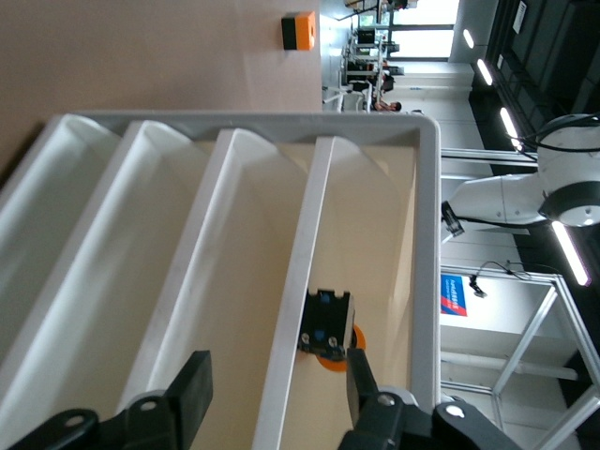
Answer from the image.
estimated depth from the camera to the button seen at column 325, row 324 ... 20.8cm
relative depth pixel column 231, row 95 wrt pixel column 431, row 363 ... 44.4cm
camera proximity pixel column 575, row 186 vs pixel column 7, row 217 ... pixel column 7, row 217
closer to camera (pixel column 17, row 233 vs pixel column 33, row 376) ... pixel column 33, row 376
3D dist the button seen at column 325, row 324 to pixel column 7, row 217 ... 21.6cm
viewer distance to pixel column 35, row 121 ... 26.8cm
